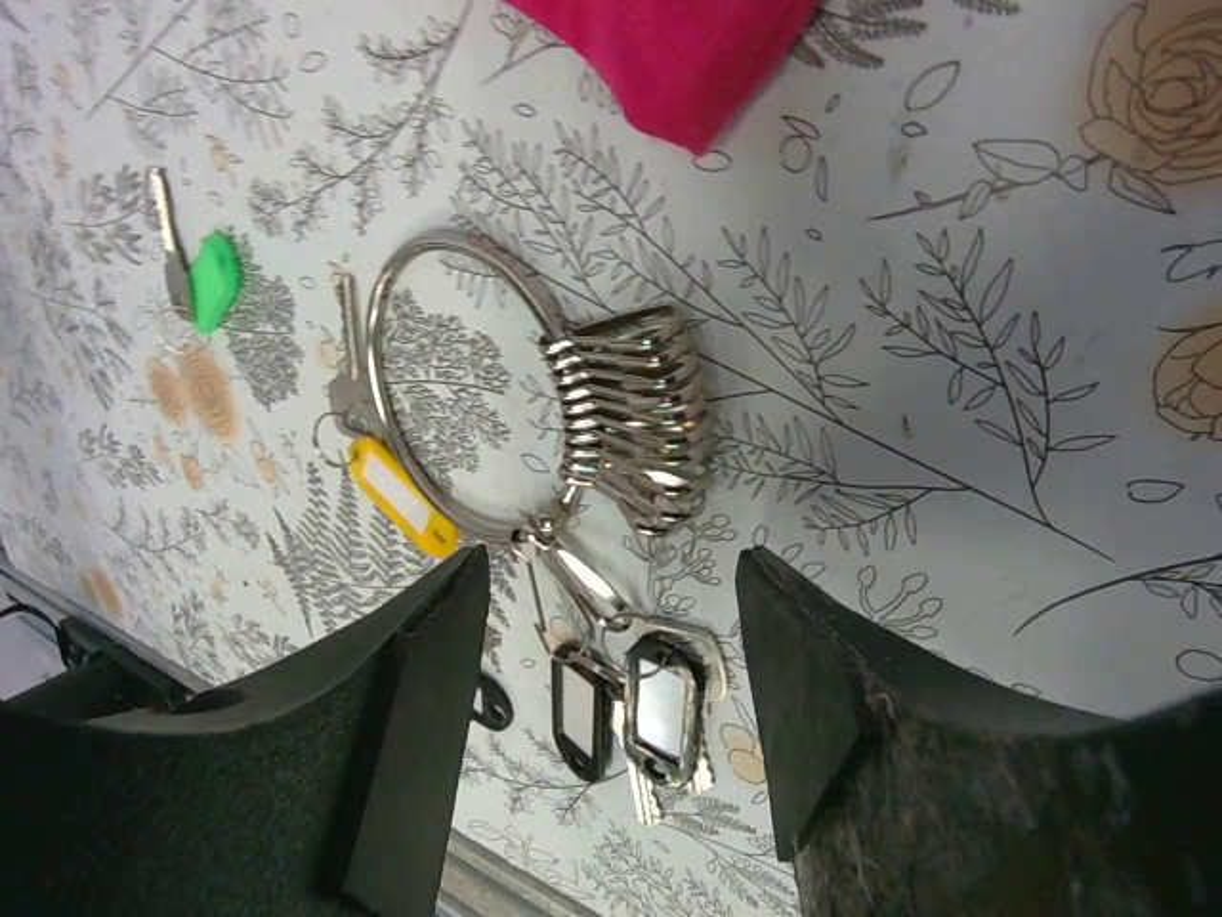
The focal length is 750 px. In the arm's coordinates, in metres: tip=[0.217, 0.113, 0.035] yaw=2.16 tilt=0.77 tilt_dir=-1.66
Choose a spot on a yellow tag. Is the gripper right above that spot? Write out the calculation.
Yellow tag: at (379, 476)
Going straight down, the gripper lands at: (677, 517)
Offset right in the picture ≈ -0.113 m
Offset up in the picture ≈ -0.021 m (measured parallel to the ground, though from here the point appears above the landing spot)
Picture right, in the arm's axes = (cos(yaw), sin(yaw)) = (cos(2.16), sin(2.16)) = (-0.556, 0.831)
Picture up, in the arm's axes = (-sin(yaw), cos(yaw)) = (-0.831, -0.556)
Move = offset right × picture right + offset up × picture up = -0.113 × (-0.556, 0.831) + (-0.021) × (-0.831, -0.556) = (0.080, -0.082) m
Goal = tip + move = (0.217, 0.113) + (0.080, -0.082) = (0.297, 0.031) m
Length of the move = √(0.080² + (-0.082)²) = 0.115 m
Lined up (within 0.02 m)? 0.115 ≥ 0.02, so no
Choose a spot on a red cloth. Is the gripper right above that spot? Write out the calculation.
Red cloth: at (680, 62)
Going straight down, the gripper lands at: (677, 517)
Offset right in the picture ≈ 0.005 m
Offset up in the picture ≈ 0.088 m
Picture right, in the arm's axes = (cos(yaw), sin(yaw)) = (cos(2.16), sin(2.16)) = (-0.556, 0.831)
Picture up, in the arm's axes = (-sin(yaw), cos(yaw)) = (-0.831, -0.556)
Move = offset right × picture right + offset up × picture up = 0.005 × (-0.556, 0.831) + 0.088 × (-0.831, -0.556) = (-0.076, -0.045) m
Goal = tip + move = (0.217, 0.113) + (-0.076, -0.045) = (0.141, 0.068) m
Length of the move = √((-0.076)² + (-0.045)²) = 0.088 m
Lined up (within 0.02 m)? 0.088 ≥ 0.02, so no
